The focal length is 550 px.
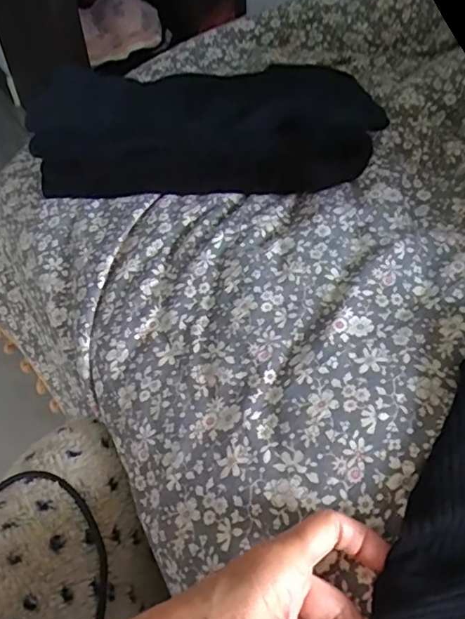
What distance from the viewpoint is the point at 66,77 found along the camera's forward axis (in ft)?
1.687

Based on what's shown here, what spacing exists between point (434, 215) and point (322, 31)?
0.329 m

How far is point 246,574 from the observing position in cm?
24.6

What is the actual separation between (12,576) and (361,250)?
32.9cm

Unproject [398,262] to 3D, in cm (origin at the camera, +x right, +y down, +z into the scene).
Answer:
(12.0, -3.4, 39.7)

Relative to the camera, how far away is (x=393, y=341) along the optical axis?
351 mm

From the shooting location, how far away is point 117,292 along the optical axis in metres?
0.438

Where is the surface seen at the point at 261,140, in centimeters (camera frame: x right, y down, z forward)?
(2.4, -14.1, 46.2)

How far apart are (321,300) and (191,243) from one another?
0.404ft

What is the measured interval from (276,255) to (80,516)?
23.3 cm

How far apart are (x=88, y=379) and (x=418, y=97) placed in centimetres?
39.8

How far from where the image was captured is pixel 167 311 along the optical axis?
412 mm

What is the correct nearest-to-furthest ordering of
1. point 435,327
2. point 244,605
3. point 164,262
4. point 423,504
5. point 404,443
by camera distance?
point 244,605
point 423,504
point 404,443
point 435,327
point 164,262

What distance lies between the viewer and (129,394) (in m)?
0.388

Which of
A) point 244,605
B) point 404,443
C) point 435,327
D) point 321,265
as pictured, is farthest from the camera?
point 321,265

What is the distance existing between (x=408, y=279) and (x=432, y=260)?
3.0cm

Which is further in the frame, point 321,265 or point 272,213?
point 272,213

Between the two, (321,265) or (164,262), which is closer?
(321,265)

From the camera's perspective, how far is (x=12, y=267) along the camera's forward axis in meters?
0.541

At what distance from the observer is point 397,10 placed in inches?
25.16

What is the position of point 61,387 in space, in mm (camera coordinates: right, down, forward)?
(-177, 81, 565)

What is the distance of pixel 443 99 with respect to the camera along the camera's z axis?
0.527 meters

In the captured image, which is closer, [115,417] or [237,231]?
[115,417]
